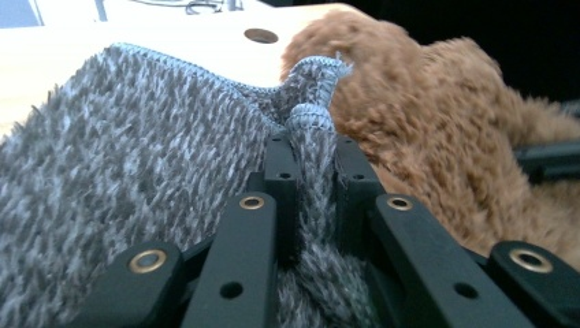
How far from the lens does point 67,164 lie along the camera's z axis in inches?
4.05

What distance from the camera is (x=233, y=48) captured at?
0.379m

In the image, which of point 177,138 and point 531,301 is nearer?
point 531,301

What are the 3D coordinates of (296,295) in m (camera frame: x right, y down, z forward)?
(0.002, 0.036, 0.081)

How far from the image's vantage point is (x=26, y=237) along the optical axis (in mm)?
91

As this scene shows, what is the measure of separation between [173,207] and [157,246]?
0.044 metres

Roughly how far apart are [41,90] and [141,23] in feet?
0.553

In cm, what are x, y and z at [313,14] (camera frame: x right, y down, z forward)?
(4.1, -26.0, 51.3)

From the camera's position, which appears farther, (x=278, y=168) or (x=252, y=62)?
(x=252, y=62)

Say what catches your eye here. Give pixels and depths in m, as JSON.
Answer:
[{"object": "bear", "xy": [424, 116], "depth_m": 0.151}]

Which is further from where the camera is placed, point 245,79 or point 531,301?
point 245,79

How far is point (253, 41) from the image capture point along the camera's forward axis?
40.3cm

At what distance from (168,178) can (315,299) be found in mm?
67

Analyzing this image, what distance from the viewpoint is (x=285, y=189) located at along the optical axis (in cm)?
8.1

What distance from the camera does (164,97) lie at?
129 millimetres

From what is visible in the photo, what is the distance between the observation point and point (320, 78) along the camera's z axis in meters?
0.122

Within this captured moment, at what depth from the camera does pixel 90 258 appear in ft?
0.309

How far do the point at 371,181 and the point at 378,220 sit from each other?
0.51 inches
